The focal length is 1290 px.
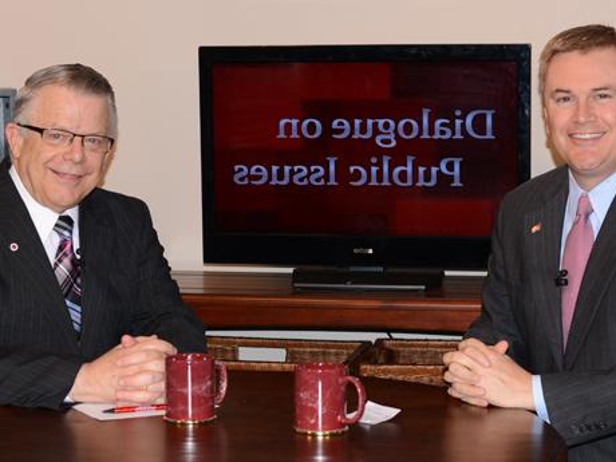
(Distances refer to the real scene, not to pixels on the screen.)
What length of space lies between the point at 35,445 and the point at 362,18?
2.61 metres

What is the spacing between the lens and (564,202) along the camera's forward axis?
2810 mm

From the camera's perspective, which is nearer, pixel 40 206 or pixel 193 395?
pixel 193 395

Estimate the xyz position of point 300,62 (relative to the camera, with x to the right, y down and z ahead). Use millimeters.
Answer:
(-24, -543, 4161)

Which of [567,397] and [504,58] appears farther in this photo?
[504,58]

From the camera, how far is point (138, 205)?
306cm

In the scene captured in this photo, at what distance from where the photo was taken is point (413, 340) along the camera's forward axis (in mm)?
3999

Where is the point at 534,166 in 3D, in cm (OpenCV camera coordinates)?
(76, -22, 435)

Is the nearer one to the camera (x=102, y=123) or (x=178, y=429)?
(x=178, y=429)

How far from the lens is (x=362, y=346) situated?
377cm

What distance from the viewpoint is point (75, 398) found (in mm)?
2440

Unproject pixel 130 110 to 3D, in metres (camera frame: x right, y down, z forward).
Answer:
(-0.63, -0.43, 4.62)

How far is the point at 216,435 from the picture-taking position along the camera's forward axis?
218 cm

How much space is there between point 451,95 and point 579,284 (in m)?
1.52

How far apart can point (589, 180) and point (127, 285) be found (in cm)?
104

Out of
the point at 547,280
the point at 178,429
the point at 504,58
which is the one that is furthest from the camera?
the point at 504,58

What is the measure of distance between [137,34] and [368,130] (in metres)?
0.98

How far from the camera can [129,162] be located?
4.64m

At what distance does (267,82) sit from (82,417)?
206 centimetres

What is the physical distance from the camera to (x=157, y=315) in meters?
2.94

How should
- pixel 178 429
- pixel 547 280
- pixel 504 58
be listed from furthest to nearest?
pixel 504 58 → pixel 547 280 → pixel 178 429

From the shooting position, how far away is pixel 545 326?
8.79 feet

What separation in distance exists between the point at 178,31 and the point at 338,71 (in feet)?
2.35
